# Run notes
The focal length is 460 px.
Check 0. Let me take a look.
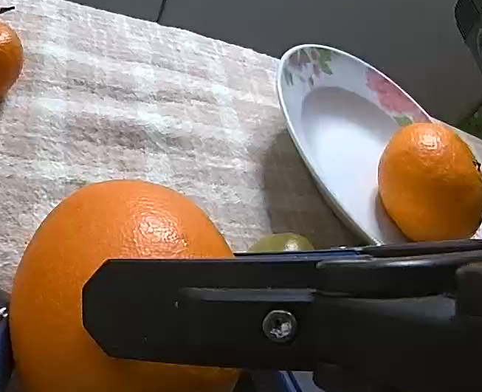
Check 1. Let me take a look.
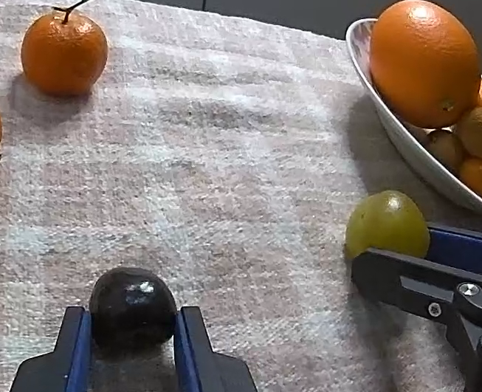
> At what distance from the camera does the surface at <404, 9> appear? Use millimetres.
224
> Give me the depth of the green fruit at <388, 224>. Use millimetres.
167
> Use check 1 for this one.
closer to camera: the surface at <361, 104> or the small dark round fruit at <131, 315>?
small dark round fruit at <131, 315>
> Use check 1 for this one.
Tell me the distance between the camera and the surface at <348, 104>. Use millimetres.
261
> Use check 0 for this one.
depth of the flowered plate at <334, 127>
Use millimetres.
289
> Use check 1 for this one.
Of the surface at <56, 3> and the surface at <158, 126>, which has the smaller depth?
surface at <158, 126>
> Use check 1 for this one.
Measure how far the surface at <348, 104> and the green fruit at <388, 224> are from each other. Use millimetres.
114
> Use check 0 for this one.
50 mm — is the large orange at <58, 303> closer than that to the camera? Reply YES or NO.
NO
